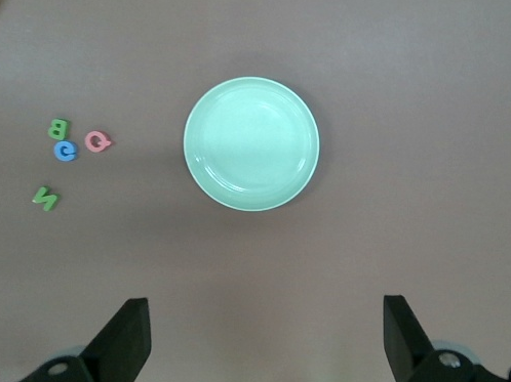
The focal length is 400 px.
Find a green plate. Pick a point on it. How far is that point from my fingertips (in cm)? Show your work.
Where the fingertips would meet: at (266, 303), depth ≈ 16.4 cm
Green plate: at (250, 137), depth ≈ 60.0 cm
Forward = object depth - fingertip depth = 60.0 - 16.4 = 43.6 cm
Right of the fingertips ≈ -5.2 cm
Down from the fingertips ≈ -9.2 cm
Distance = sqrt(forward^2 + right^2 + down^2) = sqrt(43.6^2 + (-5.2)^2 + (-9.2)^2) = 44.9 cm
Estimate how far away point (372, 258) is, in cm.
63.2
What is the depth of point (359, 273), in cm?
63.7
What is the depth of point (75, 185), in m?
0.624
